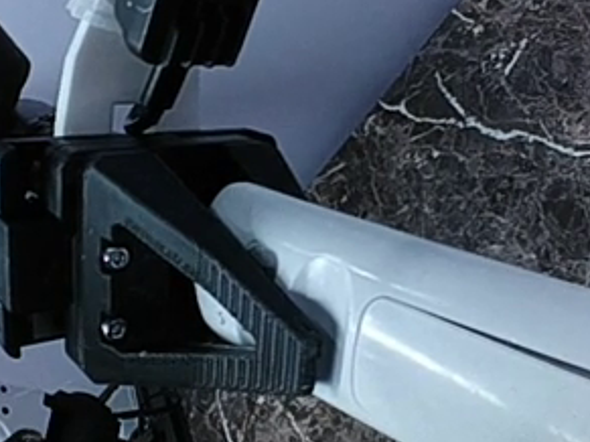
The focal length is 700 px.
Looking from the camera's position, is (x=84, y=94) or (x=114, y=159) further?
(x=84, y=94)

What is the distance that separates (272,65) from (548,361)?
0.60 meters

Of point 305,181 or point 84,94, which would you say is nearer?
point 84,94

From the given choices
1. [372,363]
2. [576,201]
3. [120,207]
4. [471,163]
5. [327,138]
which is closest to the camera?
[372,363]

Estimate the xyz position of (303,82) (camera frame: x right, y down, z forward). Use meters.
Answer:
(0.008, -0.142, 0.702)

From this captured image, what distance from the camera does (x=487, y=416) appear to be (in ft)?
0.39

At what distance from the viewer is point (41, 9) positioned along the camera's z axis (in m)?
0.59

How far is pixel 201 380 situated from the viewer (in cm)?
17.2

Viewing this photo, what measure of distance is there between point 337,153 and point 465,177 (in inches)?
7.29

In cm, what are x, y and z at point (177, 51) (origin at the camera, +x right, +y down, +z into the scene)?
(-3.3, -4.7, 18.8)

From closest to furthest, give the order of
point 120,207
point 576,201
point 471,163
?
point 120,207
point 576,201
point 471,163

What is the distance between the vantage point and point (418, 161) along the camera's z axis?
0.59 meters

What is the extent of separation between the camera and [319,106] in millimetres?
720

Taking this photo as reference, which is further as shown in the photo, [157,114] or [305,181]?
[305,181]

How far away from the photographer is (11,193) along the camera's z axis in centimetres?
18.4

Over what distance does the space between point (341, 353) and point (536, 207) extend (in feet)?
1.17

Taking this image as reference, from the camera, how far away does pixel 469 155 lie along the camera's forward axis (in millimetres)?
544

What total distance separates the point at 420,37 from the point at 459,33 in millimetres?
92

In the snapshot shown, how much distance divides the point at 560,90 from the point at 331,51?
27.0 centimetres

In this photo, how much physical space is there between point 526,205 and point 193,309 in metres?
0.34

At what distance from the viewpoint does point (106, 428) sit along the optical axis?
0.55m

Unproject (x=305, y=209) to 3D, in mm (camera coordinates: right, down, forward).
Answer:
(2, -3, 170)

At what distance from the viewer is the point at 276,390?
0.16 meters
